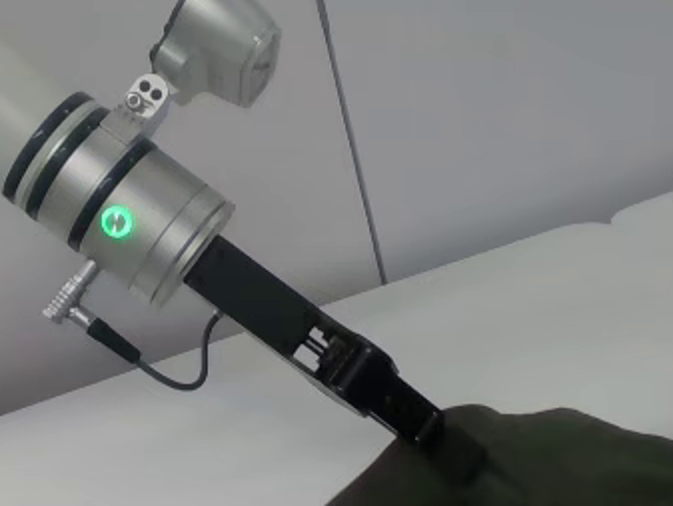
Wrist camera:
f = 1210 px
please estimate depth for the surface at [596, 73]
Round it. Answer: 87 cm.
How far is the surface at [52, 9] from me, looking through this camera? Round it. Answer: 76 cm.
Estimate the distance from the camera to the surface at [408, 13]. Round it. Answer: 82 cm.
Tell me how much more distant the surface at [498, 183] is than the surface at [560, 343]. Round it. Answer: 18 cm.
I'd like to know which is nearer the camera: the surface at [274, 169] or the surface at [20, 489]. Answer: The surface at [20, 489].
